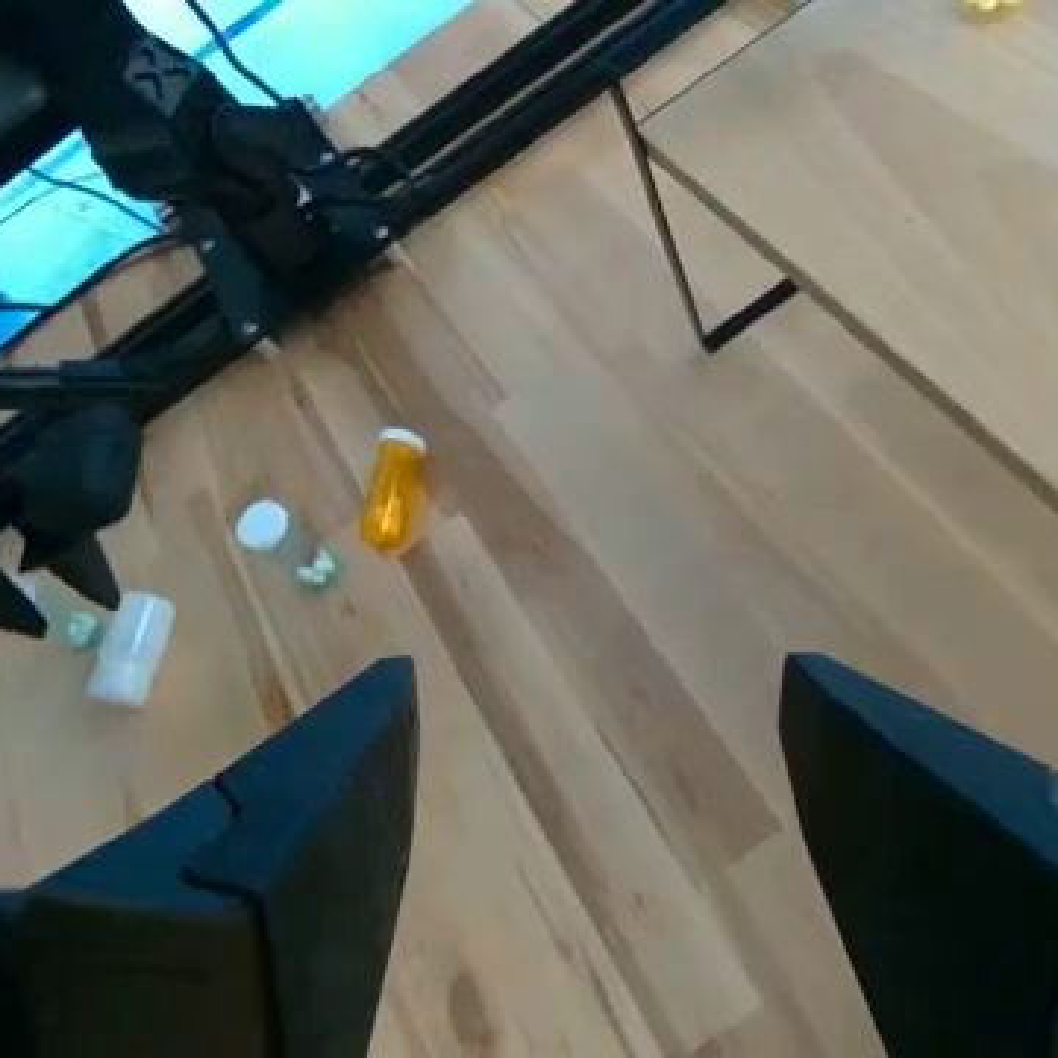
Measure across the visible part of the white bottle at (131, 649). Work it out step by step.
Real size ≈ 6.3 cm
Opposite edges: (113, 705), (149, 596)
Size in pixels = sqrt((149 - 113)^2 + (705 - 596)^2) = 115 px
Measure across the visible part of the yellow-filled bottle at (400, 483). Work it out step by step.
Real size ≈ 6.7 cm
Opposite edges: (385, 552), (411, 434)
Size in pixels = sqrt((411 - 385)^2 + (552 - 434)^2) = 121 px
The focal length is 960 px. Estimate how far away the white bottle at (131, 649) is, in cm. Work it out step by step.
Distance = focal length * real size / size in pixels = 960 * 6.3 / 115 = 52.6 cm
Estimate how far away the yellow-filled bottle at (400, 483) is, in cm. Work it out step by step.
Distance = focal length * real size / size in pixels = 960 * 6.7 / 121 = 53.2 cm
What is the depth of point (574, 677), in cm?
44.8
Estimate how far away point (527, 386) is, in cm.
54.0
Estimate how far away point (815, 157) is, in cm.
34.3
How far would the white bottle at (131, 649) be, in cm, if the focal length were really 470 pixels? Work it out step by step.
Distance = focal length * real size / size in pixels = 470 * 6.3 / 115 = 25.7 cm
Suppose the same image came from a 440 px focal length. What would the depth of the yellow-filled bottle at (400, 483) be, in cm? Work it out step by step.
Distance = focal length * real size / size in pixels = 440 * 6.7 / 121 = 24.4 cm
